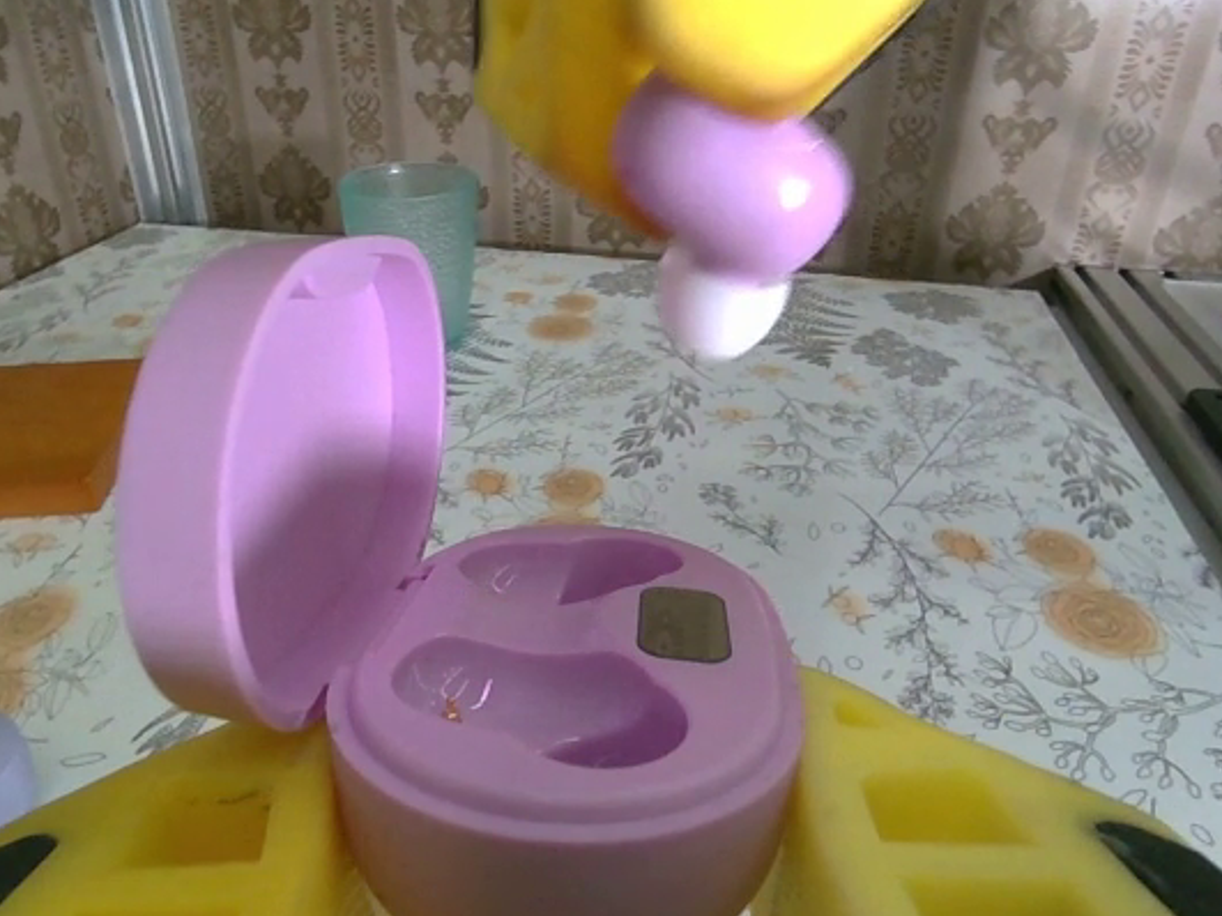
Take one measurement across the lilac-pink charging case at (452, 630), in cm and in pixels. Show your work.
Physical span ~ 5.8 cm
Endpoints: (157, 341), (739, 911)
Apparent span = sqrt((739 - 157)**2 + (911 - 341)**2) = 815 px
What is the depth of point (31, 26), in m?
0.648
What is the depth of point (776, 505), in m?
0.392
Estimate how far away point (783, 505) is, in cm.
39.2
